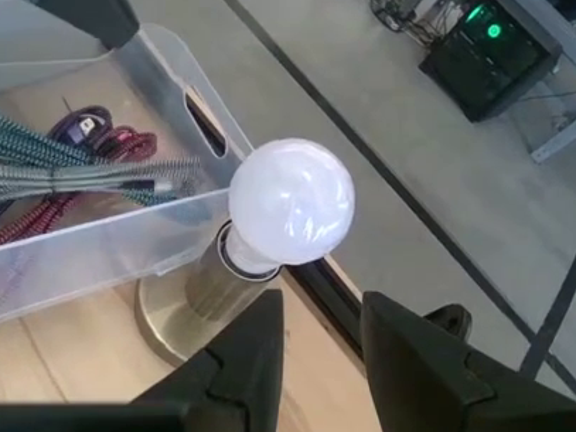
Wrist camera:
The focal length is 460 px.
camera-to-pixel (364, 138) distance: 7 feet
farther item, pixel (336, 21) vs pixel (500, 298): pixel (336, 21)
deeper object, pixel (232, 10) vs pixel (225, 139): pixel (232, 10)
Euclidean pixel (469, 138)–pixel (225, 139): 8 feet
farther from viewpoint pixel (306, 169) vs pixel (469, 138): pixel (469, 138)
